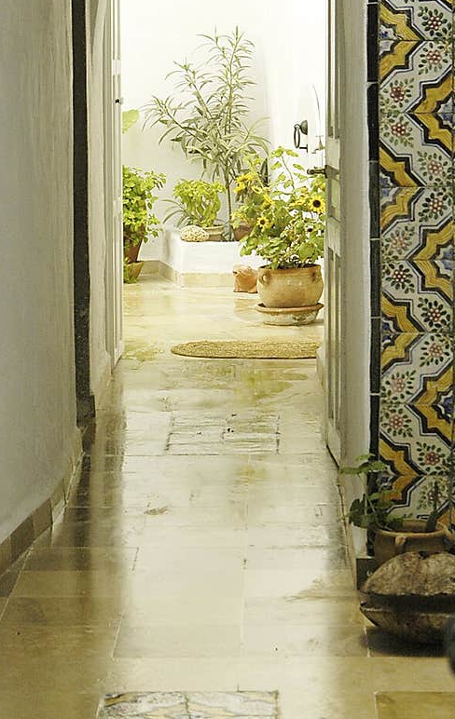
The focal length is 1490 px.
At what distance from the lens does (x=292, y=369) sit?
27.6 feet

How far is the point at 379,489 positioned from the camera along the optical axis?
4.60 metres

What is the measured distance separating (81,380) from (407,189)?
9.88ft

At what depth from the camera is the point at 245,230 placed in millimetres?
12707

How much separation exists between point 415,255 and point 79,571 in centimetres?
148

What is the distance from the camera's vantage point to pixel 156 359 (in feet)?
28.6

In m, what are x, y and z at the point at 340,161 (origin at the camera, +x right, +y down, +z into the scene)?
(0.42, -0.73, 5.51)

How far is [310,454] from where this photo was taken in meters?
6.36

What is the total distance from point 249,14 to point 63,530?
8709 mm

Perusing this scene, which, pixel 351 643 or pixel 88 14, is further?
pixel 88 14

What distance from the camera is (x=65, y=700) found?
377 centimetres

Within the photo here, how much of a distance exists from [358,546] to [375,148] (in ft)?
4.06

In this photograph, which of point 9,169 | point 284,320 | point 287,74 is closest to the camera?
point 9,169

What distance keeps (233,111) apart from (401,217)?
875 cm

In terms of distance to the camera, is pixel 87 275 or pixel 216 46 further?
pixel 216 46

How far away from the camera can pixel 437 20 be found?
14.5 ft

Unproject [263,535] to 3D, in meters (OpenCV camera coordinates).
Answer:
(0.13, 0.62, 5.22)

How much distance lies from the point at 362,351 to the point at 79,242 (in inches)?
109

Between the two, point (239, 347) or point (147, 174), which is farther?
point (147, 174)

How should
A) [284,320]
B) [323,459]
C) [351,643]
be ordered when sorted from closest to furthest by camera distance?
1. [351,643]
2. [323,459]
3. [284,320]

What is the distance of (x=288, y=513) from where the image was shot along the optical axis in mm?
5493

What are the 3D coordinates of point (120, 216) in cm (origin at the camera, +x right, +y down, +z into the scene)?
(-63, -84, 876)

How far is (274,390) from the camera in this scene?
25.5 ft
